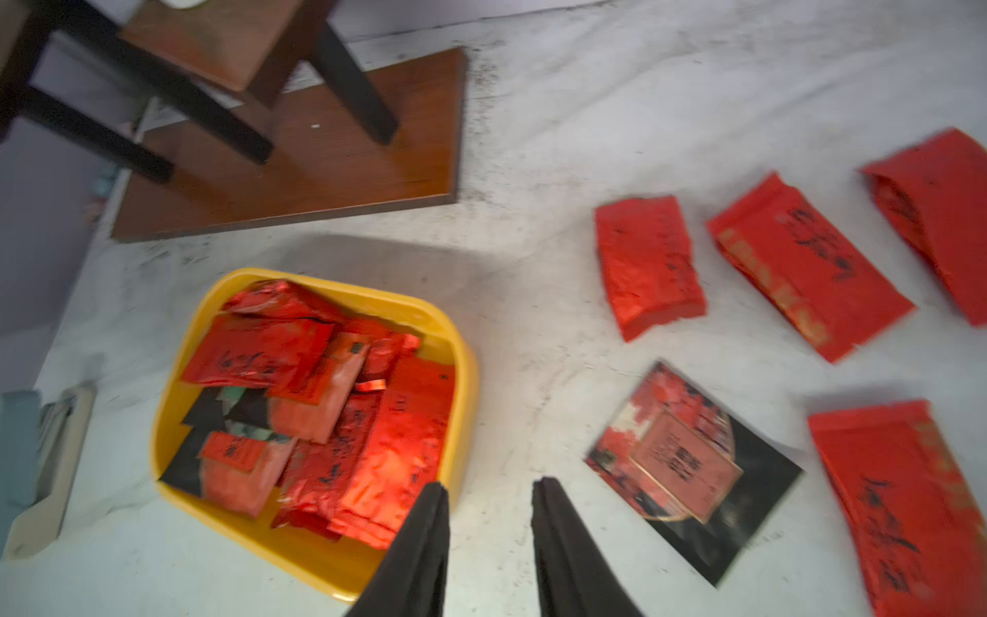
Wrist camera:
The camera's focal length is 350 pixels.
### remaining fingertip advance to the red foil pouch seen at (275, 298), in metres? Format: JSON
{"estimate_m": 0.164}

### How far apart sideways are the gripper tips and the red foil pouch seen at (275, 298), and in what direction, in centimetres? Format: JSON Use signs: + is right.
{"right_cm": -15.7}

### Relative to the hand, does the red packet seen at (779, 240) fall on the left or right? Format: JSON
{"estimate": "right"}

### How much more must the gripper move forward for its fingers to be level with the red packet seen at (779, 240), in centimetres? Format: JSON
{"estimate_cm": 14.9}

